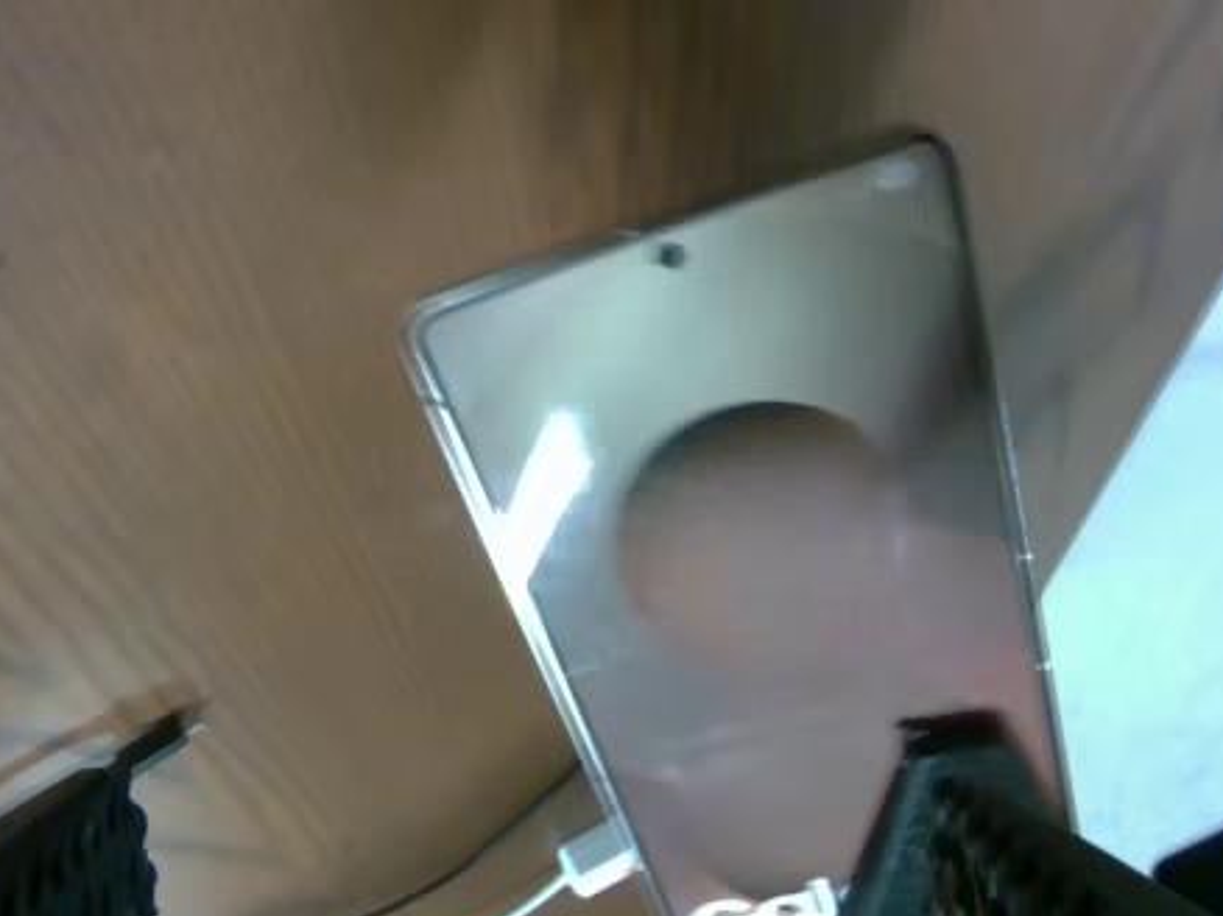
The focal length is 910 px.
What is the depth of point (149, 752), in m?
0.319
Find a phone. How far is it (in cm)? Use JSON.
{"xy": [707, 389], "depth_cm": 12.4}
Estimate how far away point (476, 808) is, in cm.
48.8
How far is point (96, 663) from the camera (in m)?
0.274
